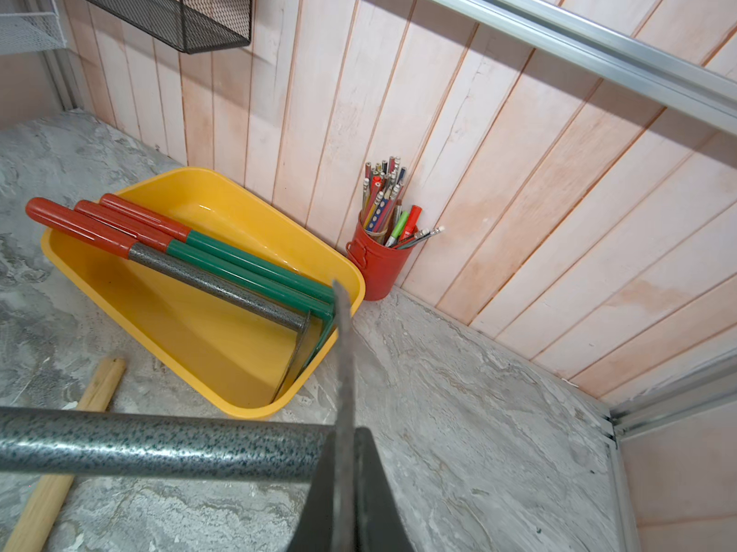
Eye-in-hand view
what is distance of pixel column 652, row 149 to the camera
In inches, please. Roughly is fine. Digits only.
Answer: 14
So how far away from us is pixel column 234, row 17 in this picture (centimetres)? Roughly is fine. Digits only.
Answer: 38
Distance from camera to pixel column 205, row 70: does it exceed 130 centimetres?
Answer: no
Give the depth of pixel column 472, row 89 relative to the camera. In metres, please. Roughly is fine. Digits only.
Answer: 0.38
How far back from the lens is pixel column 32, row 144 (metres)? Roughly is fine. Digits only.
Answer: 0.52
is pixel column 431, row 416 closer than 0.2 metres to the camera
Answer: no
